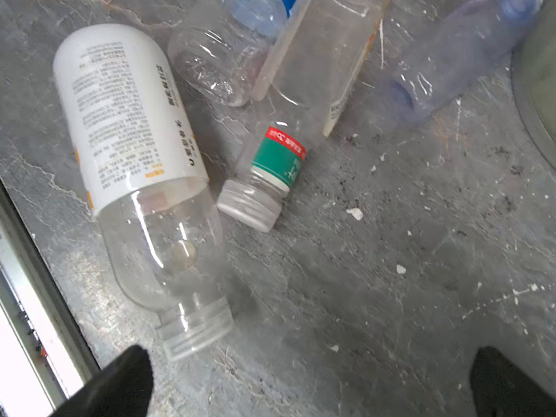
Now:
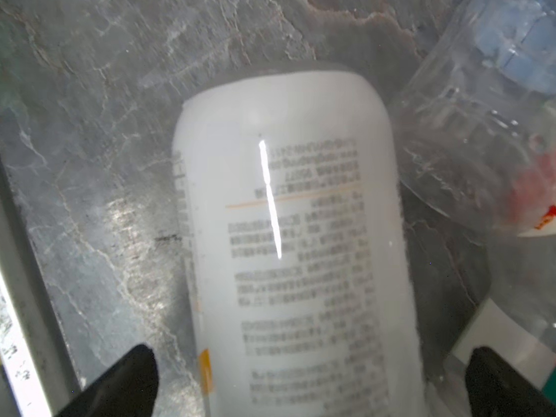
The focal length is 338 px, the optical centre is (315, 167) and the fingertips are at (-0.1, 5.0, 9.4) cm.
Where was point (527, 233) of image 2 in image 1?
[259, 98]
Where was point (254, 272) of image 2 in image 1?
[83, 96]
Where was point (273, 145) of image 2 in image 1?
[84, 48]
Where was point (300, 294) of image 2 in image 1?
[103, 98]
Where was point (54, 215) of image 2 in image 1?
[8, 152]
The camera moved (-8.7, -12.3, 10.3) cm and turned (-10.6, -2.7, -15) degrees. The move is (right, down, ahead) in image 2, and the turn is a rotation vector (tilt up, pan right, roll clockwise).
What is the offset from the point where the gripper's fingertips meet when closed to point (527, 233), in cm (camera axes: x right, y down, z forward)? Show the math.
In image 1: (259, 98)
Lens distortion: small
With the camera's turn undone = (259, 98) rotated by (10.6, 2.7, 15) degrees = (301, 20)
Disparity in x = 301 − 527 = -226 px
Pixels from centre = 301 − 315 = -14 px
Depth = (focal length × move right − pixels from centre × move ahead) / disparity = (338 × (-8.7) − (-14) × 10.3) / (-226) = (-2940.6 − (-144.2)) / (-226) = -2796.4 / (-226) = 12.4 cm
Right of the camera = (x − centre x) × depth / focal length = (527 − 315) × 12.4 / 338 = 7.8 cm
Down from the camera = (y − centre y) × depth / focal length = (233 − 167) × 12.4 / 338 = 2.4 cm
Offset = (right, down, depth) − fingertips = (7.8, 2.4, 12.4) − (-0.1, 5.0, 9.4) = (7.9, -2.6, 3.0) cm
If I closed now, would that point be between the fingertips? no
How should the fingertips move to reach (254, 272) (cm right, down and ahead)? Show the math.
In image 1: (83, 96)
Lens distortion: small
With the camera's turn undone = (83, 96) rotated by (10.6, 2.7, 15) degrees = (125, -29)
Disparity in y = -29 − 272 = -301 px
Pixels from centre = -29 − 167 = -196 px
Depth = (focal length × move down − pixels from centre × move ahead) / disparity = (338 × (-12.3) − (-196) × 10.3) / (-301) = (-4157.4 − (-2018.8)) / (-301) = -2138.6 / (-301) = 7.1 cm
Right of the camera = (x − centre x) × depth / focal length = (254 − 315) × 7.1 / 338 = -1.3 cm
Down from the camera = (y − centre y) × depth / focal length = (272 − 167) × 7.1 / 338 = 2.2 cm
Offset = (right, down, depth) − fingertips = (-1.3, 2.2, 7.1) − (-0.1, 5.0, 9.4) = (-1.2, -2.8, -2.3) cm
If I closed now, would that point be between the fingertips? no
